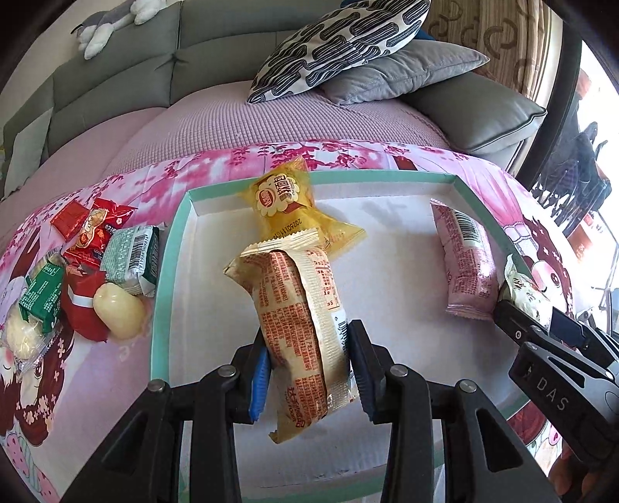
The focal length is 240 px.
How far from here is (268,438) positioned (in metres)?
0.11

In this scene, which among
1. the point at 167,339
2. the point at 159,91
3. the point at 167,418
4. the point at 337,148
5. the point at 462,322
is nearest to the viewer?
the point at 167,418

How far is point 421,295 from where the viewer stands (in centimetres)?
16.6

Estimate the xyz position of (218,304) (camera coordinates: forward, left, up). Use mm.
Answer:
(156, 63, -27)

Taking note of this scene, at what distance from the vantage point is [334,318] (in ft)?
0.33

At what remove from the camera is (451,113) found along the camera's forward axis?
0.36 meters

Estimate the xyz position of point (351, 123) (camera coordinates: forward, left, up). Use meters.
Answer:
(0.343, -0.072, 0.240)

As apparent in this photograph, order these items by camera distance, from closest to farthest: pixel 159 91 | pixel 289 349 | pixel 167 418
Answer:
pixel 167 418 < pixel 289 349 < pixel 159 91

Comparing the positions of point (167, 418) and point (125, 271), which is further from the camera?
point (125, 271)

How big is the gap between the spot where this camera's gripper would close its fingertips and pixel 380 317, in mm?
55

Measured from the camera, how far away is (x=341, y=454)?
0.10 m

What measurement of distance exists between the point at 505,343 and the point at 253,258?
20.2 cm

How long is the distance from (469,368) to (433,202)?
0.459 ft

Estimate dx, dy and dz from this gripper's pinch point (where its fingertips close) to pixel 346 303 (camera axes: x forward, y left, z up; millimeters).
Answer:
(30, -26, 9)

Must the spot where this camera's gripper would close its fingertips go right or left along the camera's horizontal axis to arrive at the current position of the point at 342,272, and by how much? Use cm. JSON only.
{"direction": "right", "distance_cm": 2.5}

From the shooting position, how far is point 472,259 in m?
0.14

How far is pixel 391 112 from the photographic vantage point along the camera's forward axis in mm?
388

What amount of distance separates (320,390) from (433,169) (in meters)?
0.31

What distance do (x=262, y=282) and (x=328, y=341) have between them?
1.49 inches

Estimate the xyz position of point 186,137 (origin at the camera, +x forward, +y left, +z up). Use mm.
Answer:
(324, 209, 219)

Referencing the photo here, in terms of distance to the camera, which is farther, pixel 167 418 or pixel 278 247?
pixel 278 247

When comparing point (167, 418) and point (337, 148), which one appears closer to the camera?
point (167, 418)

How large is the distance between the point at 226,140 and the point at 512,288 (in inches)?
15.61

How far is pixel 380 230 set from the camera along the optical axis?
8.02 inches

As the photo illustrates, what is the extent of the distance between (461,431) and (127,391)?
7.47 inches

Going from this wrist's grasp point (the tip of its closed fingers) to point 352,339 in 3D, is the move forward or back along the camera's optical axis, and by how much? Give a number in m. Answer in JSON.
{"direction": "back", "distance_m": 0.033}

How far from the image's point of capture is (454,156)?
12.34 inches
